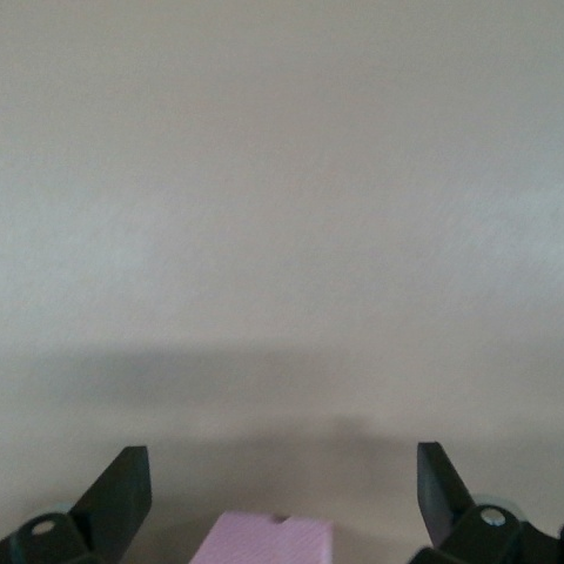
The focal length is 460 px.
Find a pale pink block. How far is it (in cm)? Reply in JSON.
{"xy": [243, 537], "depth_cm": 23.0}
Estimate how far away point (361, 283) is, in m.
0.244
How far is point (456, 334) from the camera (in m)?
0.238
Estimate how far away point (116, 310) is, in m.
0.259
